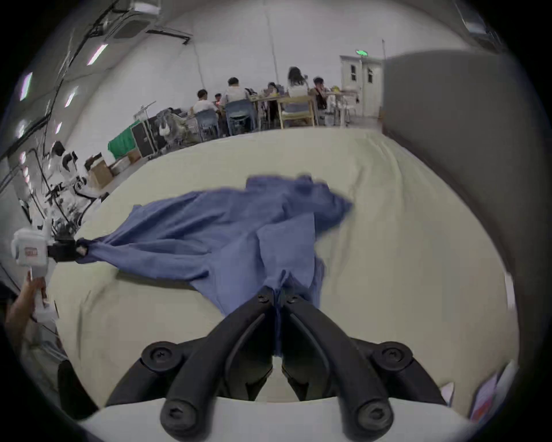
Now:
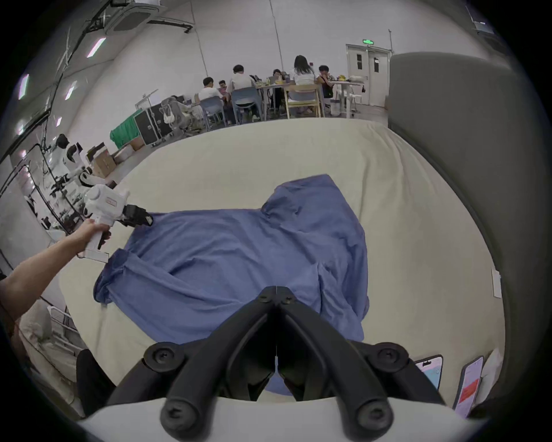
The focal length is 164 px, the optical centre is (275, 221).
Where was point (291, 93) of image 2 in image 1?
[285, 105]
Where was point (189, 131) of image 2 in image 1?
[185, 144]
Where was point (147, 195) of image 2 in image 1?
[132, 205]
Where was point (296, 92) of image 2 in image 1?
[290, 104]
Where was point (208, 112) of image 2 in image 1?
[203, 125]
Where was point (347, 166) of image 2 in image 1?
[339, 172]
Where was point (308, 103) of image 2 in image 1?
[302, 115]
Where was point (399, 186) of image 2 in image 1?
[397, 191]
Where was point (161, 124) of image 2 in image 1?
[157, 137]
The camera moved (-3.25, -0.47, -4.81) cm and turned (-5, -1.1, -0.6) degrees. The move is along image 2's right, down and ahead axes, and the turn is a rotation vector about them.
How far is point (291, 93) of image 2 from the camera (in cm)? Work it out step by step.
In image 1: (285, 105)
Lens distortion: too large to triangulate
Depth by eye ≈ 208.0 cm
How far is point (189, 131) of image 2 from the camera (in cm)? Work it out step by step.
In image 1: (185, 144)
Lens distortion: too large to triangulate
Depth by eye ≈ 334.7 cm
